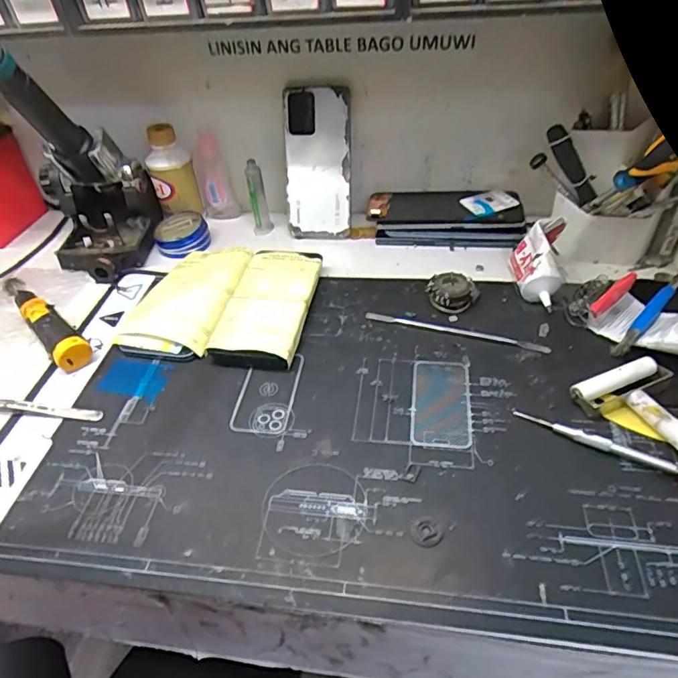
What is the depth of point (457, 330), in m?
0.484
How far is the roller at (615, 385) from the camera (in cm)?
41.7
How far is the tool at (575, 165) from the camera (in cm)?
53.2
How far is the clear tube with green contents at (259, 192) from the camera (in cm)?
62.7
